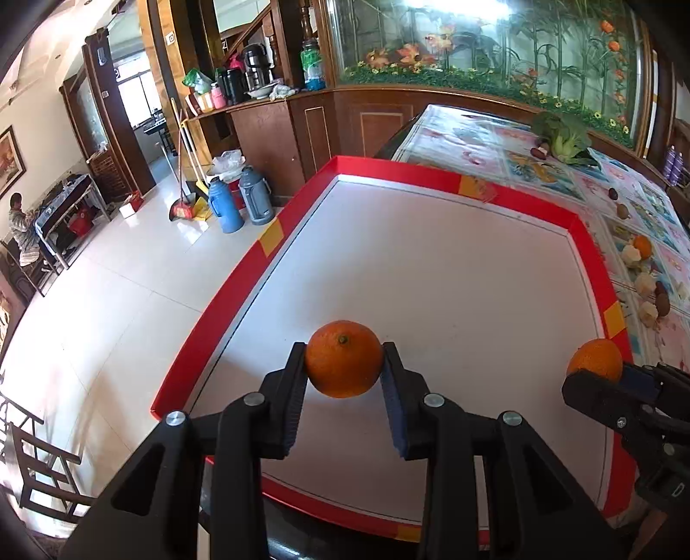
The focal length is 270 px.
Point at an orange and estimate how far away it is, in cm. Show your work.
Position in the image: (343, 356)
Endpoints: (304, 359), (383, 359)
Span in pixels = 383 - 304 = 79 px
Physical span: about 3.1 cm
Depth = focal length * physical span / span in pixels = 270 * 3.1 / 79 = 10.6 cm
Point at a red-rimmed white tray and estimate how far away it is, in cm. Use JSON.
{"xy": [487, 296], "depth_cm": 15.3}
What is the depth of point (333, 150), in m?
1.352
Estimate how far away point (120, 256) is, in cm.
160.6
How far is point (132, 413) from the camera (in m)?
0.795
